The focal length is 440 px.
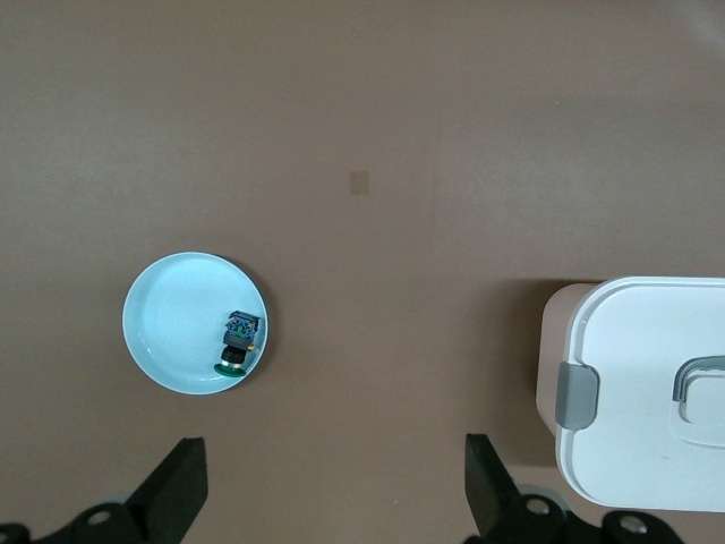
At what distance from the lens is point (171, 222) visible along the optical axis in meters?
0.561

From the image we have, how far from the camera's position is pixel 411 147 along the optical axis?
55.1cm

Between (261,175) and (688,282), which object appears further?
(261,175)

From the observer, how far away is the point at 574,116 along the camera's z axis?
1.795 feet

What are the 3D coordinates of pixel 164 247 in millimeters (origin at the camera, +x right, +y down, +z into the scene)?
(-260, -38, 565)

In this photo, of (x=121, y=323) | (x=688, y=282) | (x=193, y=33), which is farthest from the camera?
(x=121, y=323)

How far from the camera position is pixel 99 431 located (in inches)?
23.31

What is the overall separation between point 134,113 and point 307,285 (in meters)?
0.305

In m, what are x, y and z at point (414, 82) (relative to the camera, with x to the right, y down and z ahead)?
(0.060, -0.241, 0.542)

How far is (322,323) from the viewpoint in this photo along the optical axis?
576 mm

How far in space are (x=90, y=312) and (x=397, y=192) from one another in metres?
0.432

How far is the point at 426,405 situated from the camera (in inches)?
23.18

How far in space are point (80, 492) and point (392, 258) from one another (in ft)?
1.760

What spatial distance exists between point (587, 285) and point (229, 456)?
0.513 meters

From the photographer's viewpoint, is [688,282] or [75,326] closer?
[688,282]

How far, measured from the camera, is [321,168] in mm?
554

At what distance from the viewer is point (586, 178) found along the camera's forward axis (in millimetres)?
556
